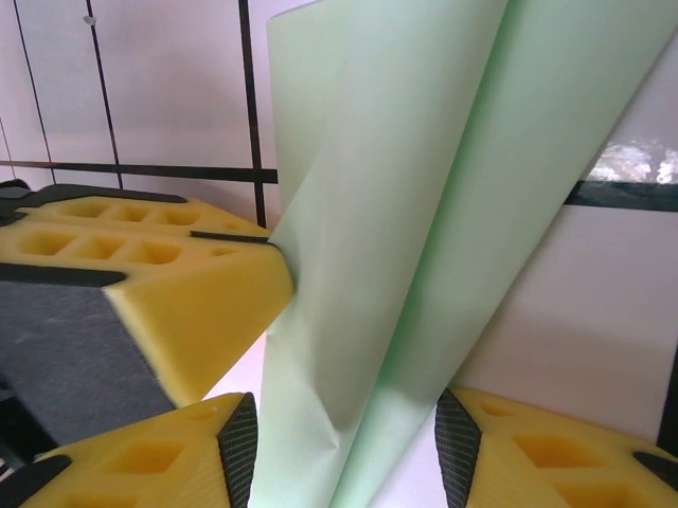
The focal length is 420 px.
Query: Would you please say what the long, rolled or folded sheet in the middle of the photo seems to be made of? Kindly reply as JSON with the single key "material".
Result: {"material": "paper"}
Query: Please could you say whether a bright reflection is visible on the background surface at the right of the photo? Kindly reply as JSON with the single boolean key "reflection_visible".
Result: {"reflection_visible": true}
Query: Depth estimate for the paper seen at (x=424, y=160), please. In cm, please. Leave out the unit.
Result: 7.0
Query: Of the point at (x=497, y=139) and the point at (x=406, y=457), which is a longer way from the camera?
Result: point at (x=406, y=457)
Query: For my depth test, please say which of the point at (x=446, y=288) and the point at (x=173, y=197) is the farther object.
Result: point at (x=173, y=197)
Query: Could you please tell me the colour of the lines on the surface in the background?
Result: Black
